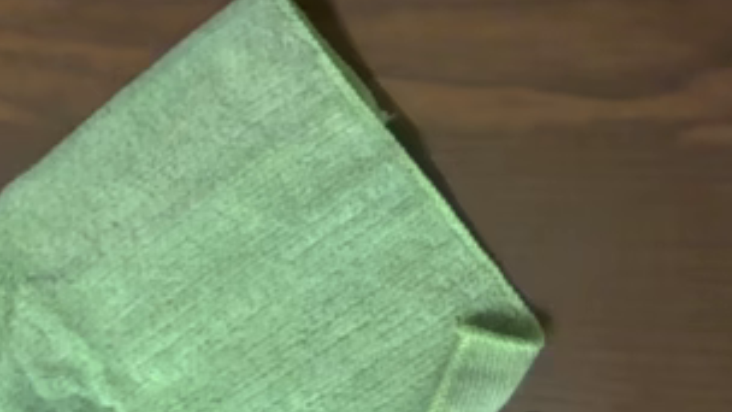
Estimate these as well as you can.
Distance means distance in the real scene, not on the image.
How far is the spot at pixel <468, 254> from the spot at pixel <167, 128>? 0.127 metres
Where along the depth axis is the spot at pixel <620, 283>, counting from the camera? 0.300 metres
Estimate the distance that separates the spot at pixel <136, 51> and the spot at pixel <620, 283>. 0.206 metres
Depth estimate for the spot at pixel <627, 66>, please. 0.297 metres
what is distance of the spot at pixel <136, 51> to the camera 0.313 metres
